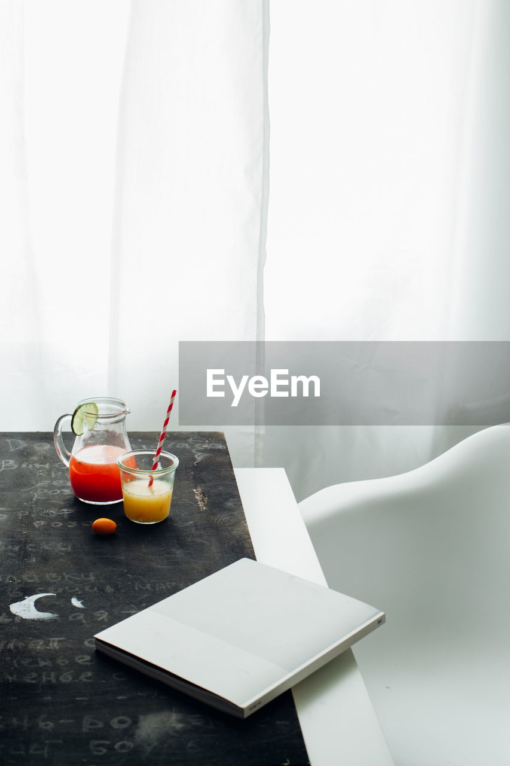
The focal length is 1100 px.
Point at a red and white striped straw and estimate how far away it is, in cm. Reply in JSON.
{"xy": [161, 437], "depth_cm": 144.6}
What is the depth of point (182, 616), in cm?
121.1
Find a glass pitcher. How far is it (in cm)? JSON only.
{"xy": [95, 451], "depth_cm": 147.2}
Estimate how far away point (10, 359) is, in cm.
220.7
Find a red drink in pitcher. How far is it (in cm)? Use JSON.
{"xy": [97, 473], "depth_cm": 145.1}
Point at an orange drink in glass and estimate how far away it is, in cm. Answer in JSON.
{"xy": [147, 485], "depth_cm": 140.9}
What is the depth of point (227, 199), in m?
2.21
